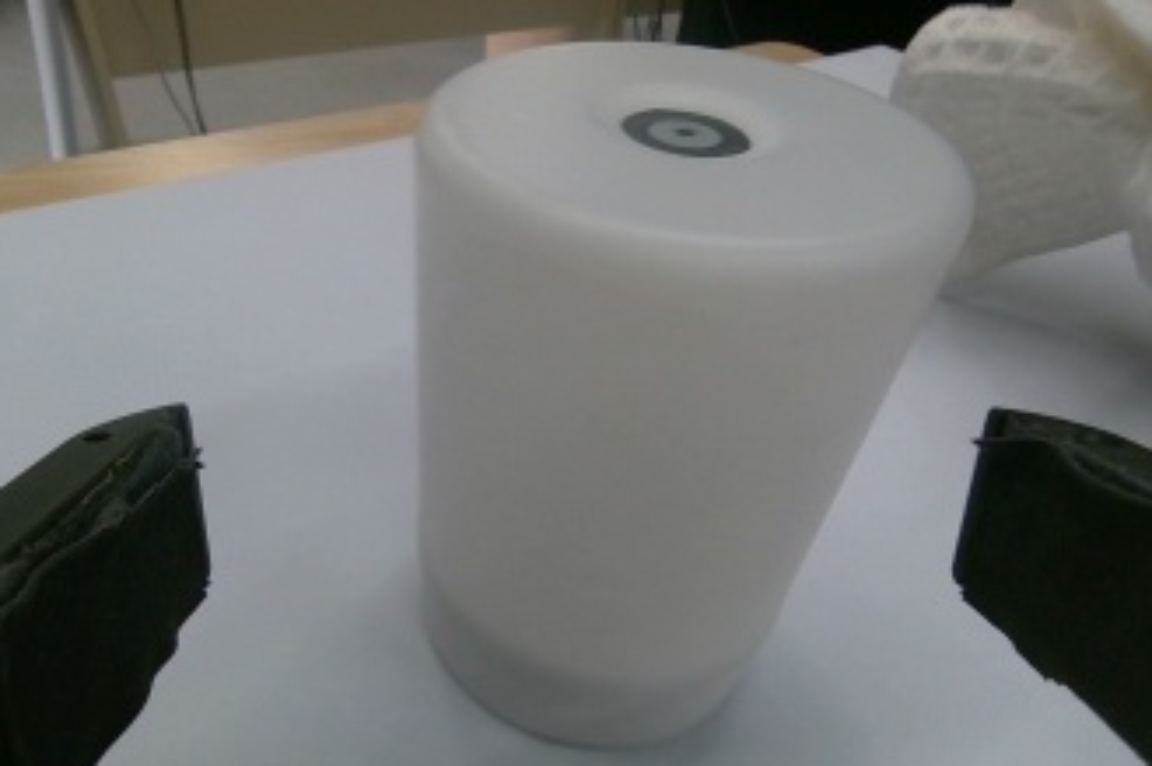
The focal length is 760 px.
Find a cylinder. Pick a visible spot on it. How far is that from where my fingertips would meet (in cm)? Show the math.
Where the fingertips would meet: pixel (568, 463), depth ≈ 11.2 cm
Cylinder: pixel (660, 383), depth ≈ 10.3 cm
Ahead = object depth − fingertip depth = 10.3 − 11.2 = -0.9 cm
Right of the fingertips ≈ 1.2 cm
Down from the fingertips ≈ -1.1 cm
Distance = √(ahead² + right² + down²) = √((-0.9)² + 1.2² + (-1.1)²) = 1.9 cm
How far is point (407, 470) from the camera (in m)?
0.22
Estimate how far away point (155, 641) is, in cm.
8.0
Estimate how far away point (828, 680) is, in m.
0.18
